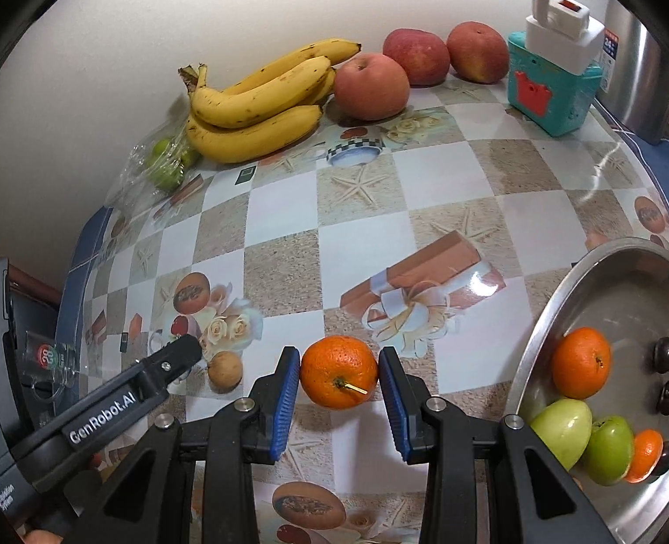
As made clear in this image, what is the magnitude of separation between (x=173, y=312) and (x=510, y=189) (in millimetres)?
312

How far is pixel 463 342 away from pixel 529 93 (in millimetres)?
233

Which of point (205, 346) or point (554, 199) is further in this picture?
point (205, 346)

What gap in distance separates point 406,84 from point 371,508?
1.087 feet

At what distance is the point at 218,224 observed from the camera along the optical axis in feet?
0.80

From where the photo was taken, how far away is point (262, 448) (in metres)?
0.06

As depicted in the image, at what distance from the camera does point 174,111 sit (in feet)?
1.05

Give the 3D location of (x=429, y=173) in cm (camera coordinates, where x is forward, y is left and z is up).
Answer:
(18.9, -7.3, 7.7)

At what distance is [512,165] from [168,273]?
1.117 feet

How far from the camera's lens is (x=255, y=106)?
0.22 meters

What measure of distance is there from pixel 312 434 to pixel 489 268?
6.10 inches

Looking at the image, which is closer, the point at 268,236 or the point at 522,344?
the point at 522,344

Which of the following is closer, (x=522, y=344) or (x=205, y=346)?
(x=522, y=344)

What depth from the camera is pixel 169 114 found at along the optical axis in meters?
0.32

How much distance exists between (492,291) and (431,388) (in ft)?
0.23

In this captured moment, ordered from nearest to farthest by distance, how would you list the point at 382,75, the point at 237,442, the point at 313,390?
the point at 237,442, the point at 313,390, the point at 382,75

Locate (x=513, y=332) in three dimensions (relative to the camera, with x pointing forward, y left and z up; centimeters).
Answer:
(13.2, -10.8, -3.5)

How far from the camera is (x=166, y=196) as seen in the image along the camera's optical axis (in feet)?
1.04

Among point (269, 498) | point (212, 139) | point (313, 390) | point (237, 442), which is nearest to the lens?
point (237, 442)

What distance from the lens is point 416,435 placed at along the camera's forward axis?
0.208 feet

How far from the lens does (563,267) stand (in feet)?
0.43

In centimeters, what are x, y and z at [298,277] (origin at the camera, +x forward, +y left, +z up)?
(19.1, 2.6, -0.4)

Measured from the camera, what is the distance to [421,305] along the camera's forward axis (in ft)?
0.52
